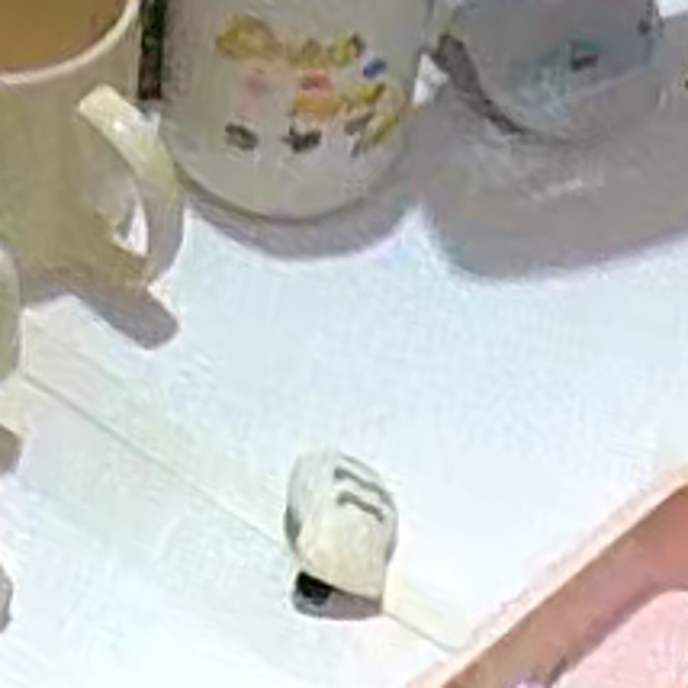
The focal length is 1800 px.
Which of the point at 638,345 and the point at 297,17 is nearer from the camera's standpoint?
the point at 297,17

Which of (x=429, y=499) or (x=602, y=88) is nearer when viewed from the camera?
(x=429, y=499)

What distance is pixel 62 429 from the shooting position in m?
0.566

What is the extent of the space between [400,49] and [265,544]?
160 millimetres

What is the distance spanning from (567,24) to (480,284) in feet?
0.348

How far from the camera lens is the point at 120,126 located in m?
0.543

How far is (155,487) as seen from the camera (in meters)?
0.561

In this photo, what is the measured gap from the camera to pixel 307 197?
619mm

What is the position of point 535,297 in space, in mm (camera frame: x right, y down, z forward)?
(66, -16, 623)

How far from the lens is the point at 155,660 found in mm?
534

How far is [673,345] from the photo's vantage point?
0.615 m

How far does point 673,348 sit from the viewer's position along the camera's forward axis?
24.21 inches

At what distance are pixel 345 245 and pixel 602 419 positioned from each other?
0.105m

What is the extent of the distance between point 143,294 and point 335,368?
68mm

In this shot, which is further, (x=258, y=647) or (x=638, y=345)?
(x=638, y=345)

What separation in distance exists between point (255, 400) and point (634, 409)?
0.128 meters

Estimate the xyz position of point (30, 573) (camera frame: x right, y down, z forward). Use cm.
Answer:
(-9.3, 6.8, 54.4)

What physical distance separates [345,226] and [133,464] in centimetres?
11.5

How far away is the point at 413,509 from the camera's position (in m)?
0.560

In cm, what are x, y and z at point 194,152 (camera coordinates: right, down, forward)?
(-5.2, -6.7, 62.3)

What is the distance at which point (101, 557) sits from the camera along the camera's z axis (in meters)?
0.549
